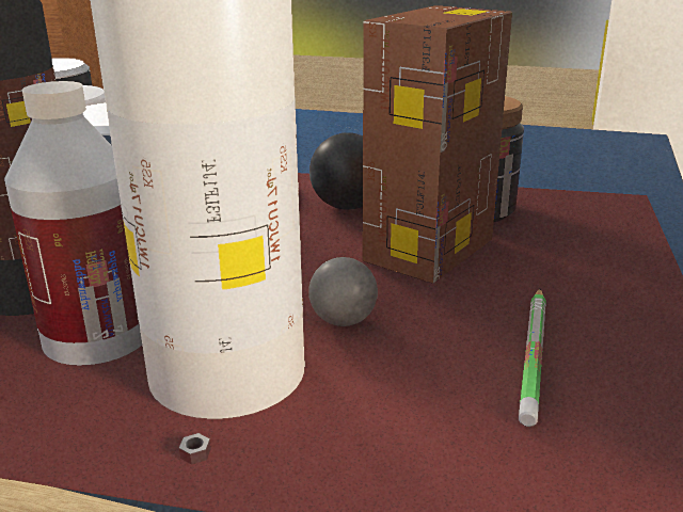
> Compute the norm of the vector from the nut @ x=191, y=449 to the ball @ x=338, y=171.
Roughly 0.302 m in a straight line.
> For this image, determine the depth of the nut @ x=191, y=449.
Its depth is about 0.342 m.
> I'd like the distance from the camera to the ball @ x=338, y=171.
0.589 m, roughly.
